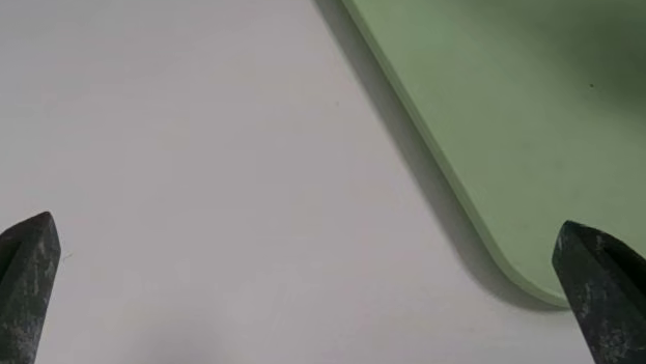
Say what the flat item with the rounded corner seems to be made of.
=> It seems to be made of plastic.
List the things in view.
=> A flat board with a rounded corner lies on a pale surface, with two dark gripper fingers at the sides of the view.
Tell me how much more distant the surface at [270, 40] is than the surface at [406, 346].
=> About 2.2 inches
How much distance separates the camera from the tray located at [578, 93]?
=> About 12.1 inches
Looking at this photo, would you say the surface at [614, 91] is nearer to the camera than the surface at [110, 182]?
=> No
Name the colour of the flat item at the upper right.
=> Light green.
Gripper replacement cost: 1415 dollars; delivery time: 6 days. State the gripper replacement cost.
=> 1415 dollars.
